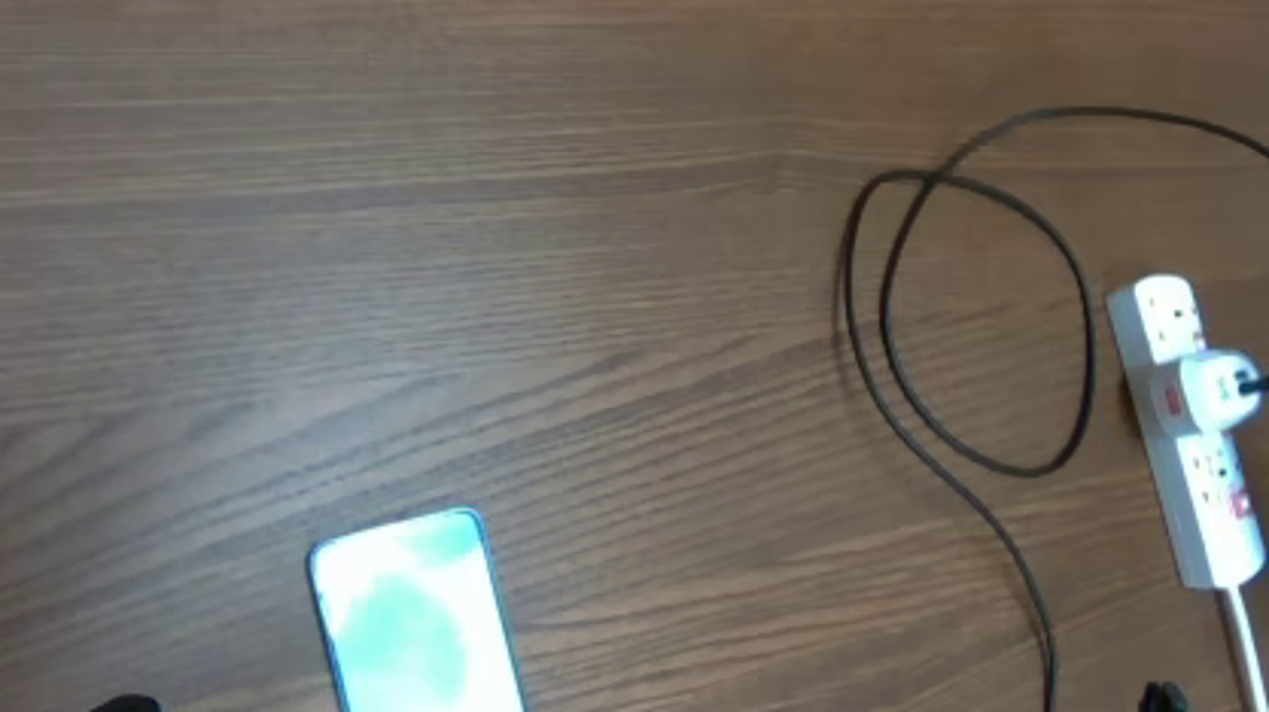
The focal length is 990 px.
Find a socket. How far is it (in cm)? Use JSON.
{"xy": [1151, 308], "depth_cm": 64.8}
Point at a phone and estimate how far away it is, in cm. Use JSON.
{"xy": [400, 579], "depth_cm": 43.0}
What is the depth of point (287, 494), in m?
0.424
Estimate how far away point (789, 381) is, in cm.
54.6
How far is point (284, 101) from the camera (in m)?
0.453
